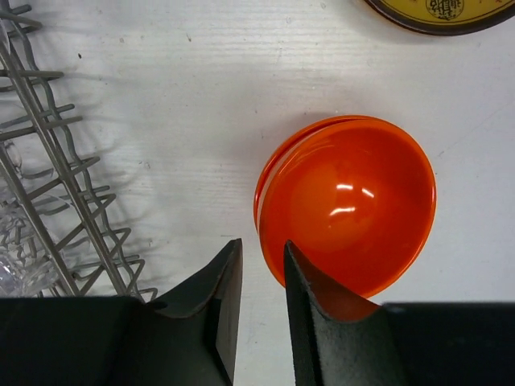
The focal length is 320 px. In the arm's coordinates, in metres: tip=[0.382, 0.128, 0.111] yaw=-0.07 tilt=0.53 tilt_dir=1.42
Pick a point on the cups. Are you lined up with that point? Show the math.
Cups: pixel (16, 242)
Where the gripper would land: (259, 220)
Error right in the picture ≈ -0.142 m
Error up in the picture ≈ -0.019 m
Picture right, in the arm's axes = (cos(yaw), sin(yaw)) = (cos(-0.07), sin(-0.07)) = (0.998, -0.070)
Picture up, in the arm's axes = (-sin(yaw), cos(yaw)) = (0.070, 0.998)
Move = error right × picture right + error up × picture up = -0.142 × (0.998, -0.070) + (-0.019) × (0.070, 0.998) = (-0.143, -0.009) m
Goal = tip + move = (0.382, 0.128) + (-0.143, -0.009) = (0.239, 0.119) m
Length of the move = √((-0.143)² + (-0.009)²) = 0.143 m
Lined up (within 0.02 m)? 0.143 ≥ 0.02, so no
